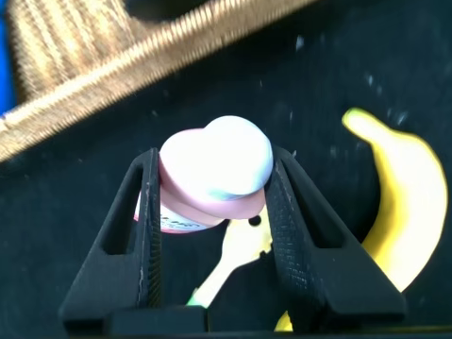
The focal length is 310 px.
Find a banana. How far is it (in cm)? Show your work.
Pixel: (403, 236)
Endpoints: (390, 128), (415, 278)
Apparent size = sqrt((415 - 390)^2 + (278 - 128)^2) = 152 px
True size ≈ 10.1 cm
Distance = focal length * true size / apparent size = 310 * 10.1 / 152 = 20.6 cm
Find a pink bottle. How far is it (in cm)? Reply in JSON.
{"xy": [216, 156], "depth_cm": 11.2}
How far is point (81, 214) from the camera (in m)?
0.25
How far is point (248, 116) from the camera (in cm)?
22.7
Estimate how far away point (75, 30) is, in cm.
22.5
